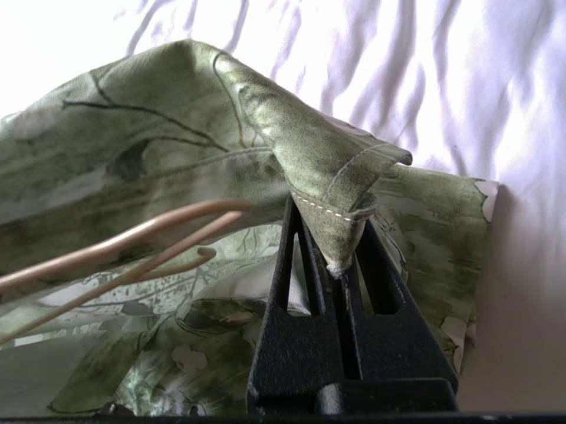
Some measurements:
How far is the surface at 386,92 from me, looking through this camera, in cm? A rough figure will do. Roughly 31 cm
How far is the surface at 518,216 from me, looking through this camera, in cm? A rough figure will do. Roughly 27 cm
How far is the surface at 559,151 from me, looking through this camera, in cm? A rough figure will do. Roughly 26 cm
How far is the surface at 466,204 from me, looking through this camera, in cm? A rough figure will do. Roughly 28 cm
